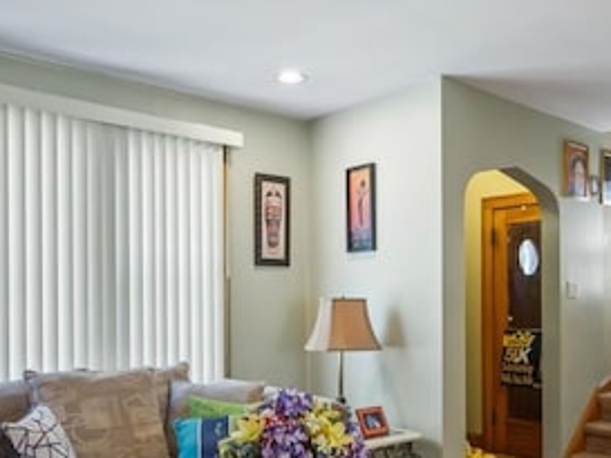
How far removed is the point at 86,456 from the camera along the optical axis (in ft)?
9.19

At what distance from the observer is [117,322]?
3630 millimetres

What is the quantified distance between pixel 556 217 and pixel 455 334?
1398mm

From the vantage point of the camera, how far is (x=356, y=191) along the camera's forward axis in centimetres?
427

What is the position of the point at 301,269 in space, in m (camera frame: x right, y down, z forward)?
(-0.03, 0.28, 4.53)

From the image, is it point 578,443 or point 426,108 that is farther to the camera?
point 578,443

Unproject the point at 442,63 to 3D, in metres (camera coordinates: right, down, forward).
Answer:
(0.71, -0.85, 3.60)

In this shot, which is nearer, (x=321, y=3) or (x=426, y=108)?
(x=321, y=3)

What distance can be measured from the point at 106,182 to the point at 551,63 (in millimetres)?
2416

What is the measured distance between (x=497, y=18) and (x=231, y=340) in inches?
91.5

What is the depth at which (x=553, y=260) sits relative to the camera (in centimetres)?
467

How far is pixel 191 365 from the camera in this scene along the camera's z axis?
12.7ft

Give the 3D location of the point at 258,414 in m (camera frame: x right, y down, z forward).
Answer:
(-0.14, 0.53, 1.91)

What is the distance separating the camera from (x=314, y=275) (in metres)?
4.54

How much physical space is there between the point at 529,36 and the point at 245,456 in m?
2.38

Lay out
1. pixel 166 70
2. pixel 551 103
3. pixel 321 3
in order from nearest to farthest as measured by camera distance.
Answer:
pixel 321 3, pixel 166 70, pixel 551 103

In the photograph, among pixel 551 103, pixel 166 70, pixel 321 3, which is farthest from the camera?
pixel 551 103

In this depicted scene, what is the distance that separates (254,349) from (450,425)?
128 cm

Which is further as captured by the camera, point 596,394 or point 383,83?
point 596,394

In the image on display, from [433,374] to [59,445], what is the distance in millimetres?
2079

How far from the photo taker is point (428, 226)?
150 inches

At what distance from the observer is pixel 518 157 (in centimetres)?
434

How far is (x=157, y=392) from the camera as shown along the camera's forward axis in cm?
324
